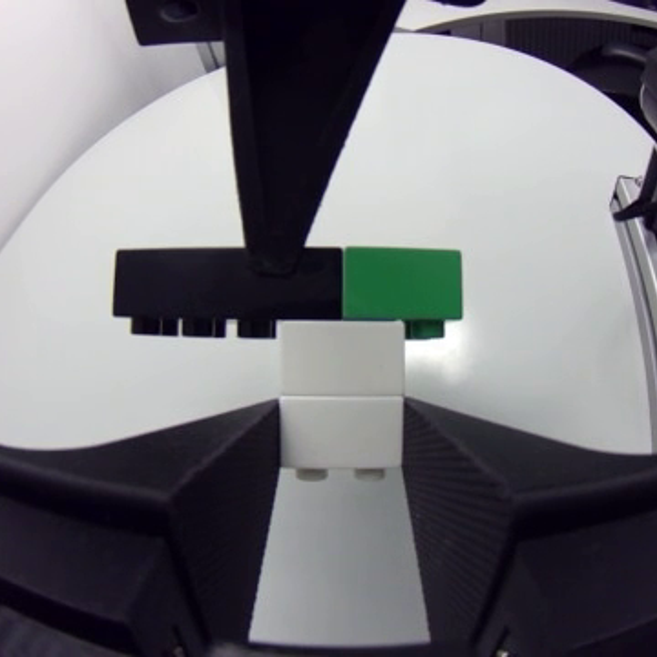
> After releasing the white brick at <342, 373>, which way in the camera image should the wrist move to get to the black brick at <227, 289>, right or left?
Left.
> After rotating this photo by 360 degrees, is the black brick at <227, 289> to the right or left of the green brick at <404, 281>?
Left.
